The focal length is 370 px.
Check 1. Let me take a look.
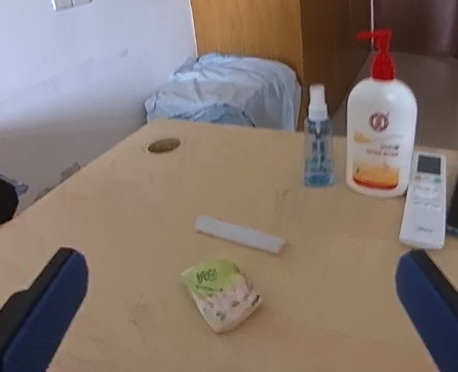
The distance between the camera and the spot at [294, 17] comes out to 1552 millimetres.
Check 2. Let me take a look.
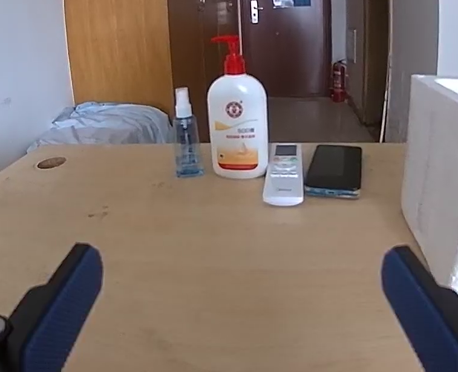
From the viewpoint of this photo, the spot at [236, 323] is 286 millimetres away.
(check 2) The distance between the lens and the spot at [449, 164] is 270 millimetres.
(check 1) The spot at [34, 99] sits 1116 millimetres from the camera.
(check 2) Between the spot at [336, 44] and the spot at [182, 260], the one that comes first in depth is the spot at [182, 260].
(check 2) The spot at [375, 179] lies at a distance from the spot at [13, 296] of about 475 millimetres.
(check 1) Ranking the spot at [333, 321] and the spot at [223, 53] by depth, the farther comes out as the spot at [223, 53].
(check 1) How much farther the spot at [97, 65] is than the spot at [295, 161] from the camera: 801 millimetres.
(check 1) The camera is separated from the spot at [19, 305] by 80 millimetres.
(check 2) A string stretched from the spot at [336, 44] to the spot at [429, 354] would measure 4252 millimetres.
